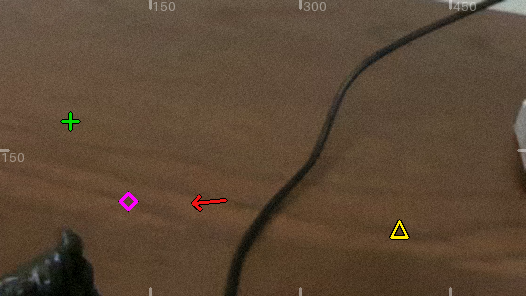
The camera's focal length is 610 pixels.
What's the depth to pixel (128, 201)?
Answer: It's 35.0 centimetres away.
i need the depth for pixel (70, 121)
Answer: It's about 40.4 centimetres away.
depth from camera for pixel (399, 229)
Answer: The camera is 33.6 centimetres from pixel (399, 229).
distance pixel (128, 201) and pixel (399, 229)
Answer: It's about 14.7 centimetres.
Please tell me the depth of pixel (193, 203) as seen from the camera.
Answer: That's 35.1 centimetres.
